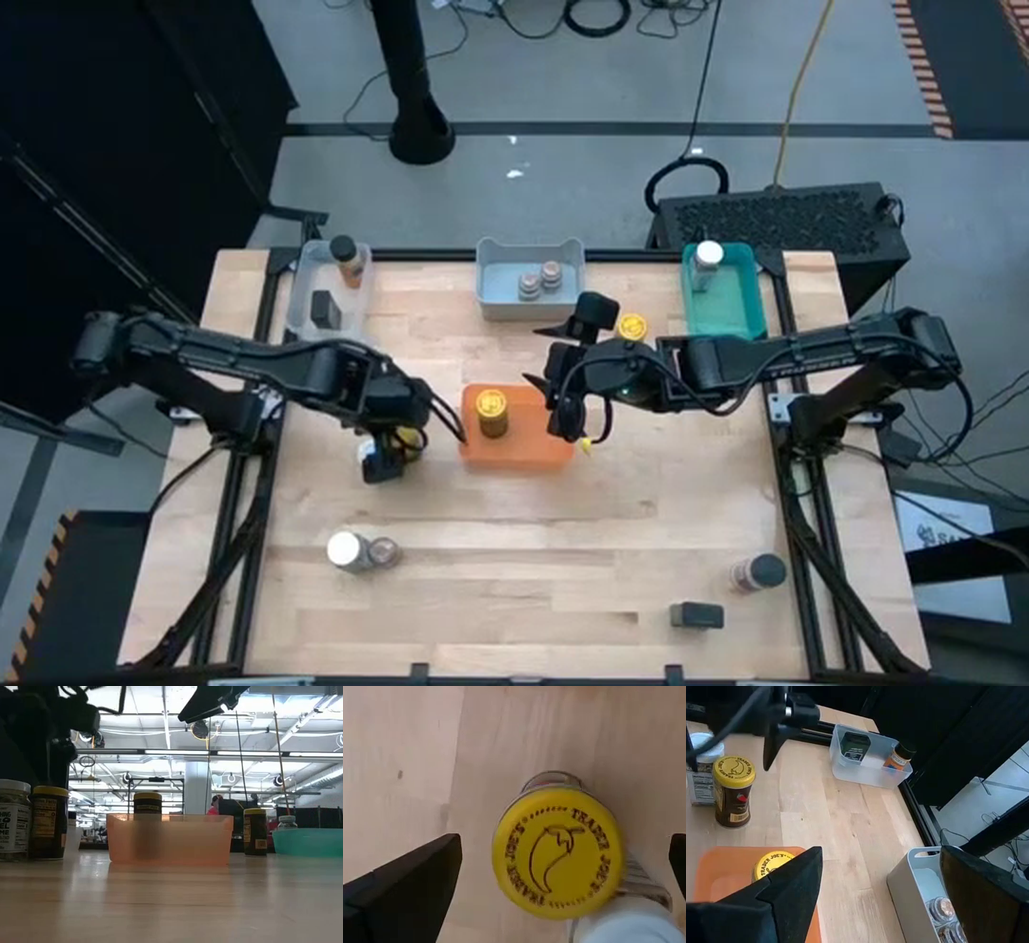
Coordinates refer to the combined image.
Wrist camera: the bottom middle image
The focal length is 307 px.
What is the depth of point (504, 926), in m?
0.23
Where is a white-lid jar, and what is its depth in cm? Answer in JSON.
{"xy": [633, 932], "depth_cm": 11.1}
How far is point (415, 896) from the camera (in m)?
0.08
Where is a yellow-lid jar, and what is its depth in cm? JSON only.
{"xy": [556, 861], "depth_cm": 10.8}
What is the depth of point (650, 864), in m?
0.22
